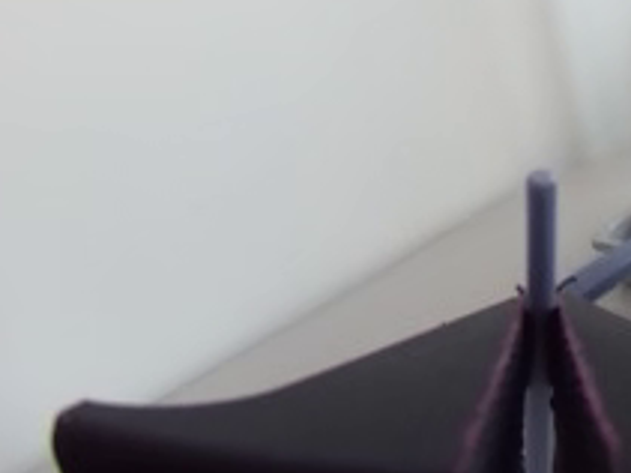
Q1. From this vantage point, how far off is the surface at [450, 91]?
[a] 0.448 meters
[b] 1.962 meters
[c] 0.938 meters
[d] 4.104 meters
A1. c

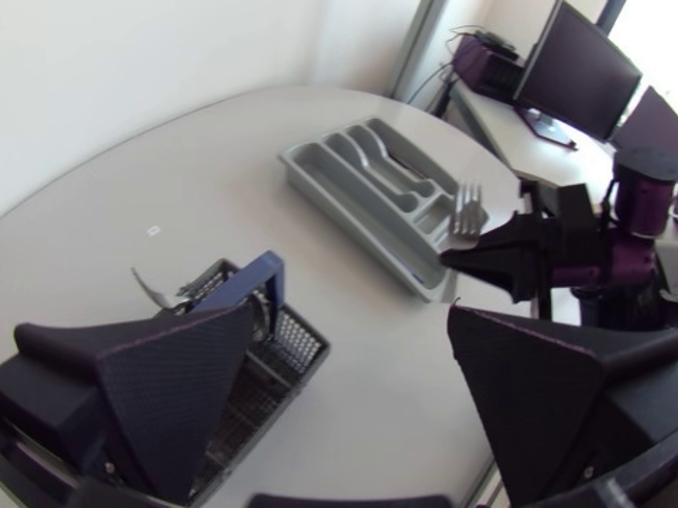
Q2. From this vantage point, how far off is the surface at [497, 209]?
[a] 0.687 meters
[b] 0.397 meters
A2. a

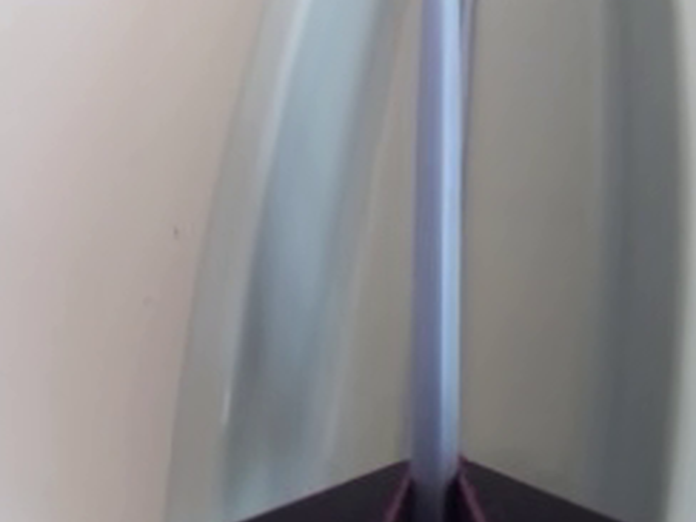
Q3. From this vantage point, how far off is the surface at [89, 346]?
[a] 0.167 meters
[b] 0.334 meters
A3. a

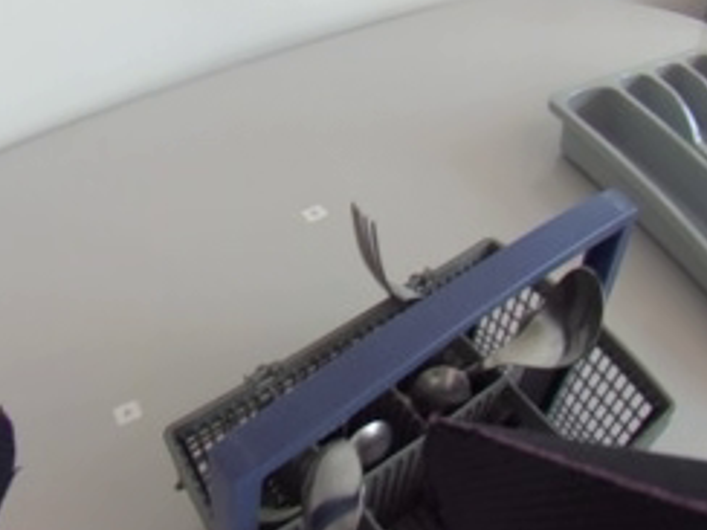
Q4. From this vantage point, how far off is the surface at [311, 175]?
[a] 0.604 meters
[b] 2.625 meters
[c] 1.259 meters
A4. a

